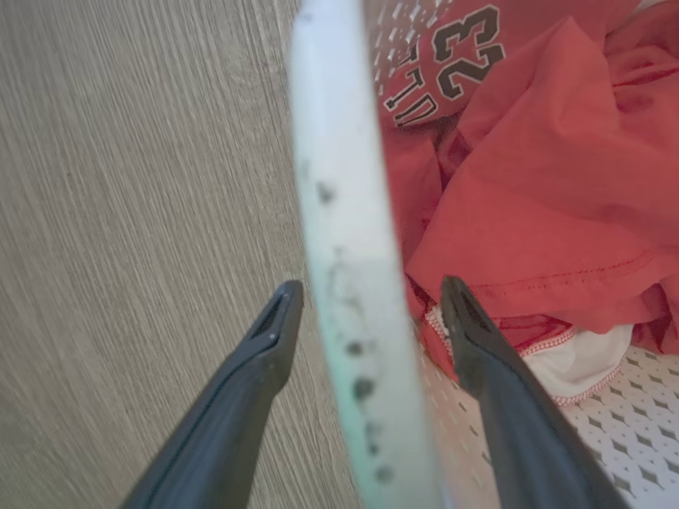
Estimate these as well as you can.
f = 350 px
Operator: Which is more close to camera, the surface at (85, 103) or the surface at (569, 126)?
Robot: It looks like the surface at (569, 126) is nearer.
Operator: Estimate the true distance between the surface at (543, 109) and the surface at (85, 103). Roughly is fine.
Robot: roughly 229 millimetres
Operator: How far off is the surface at (225, 36) from whoever took this picture? Roughly is fine.
Robot: It's roughly 197 millimetres from the lens.
Operator: From the viewpoint of this shot, is the surface at (149, 219) under 110 millimetres away? Yes or no?
Robot: No.
Operator: What's the depth of the surface at (32, 213) in this frame? Roughly is fine.
Robot: I'd say 207 millimetres.
Operator: Is the separation between the surface at (121, 481) and the camera under 100 millimetres? Yes or no?
Robot: No.
Operator: In the actual world, the surface at (121, 481) is how far from the surface at (225, 36)? Roughly is fine.
Robot: The distance is about 286 millimetres.
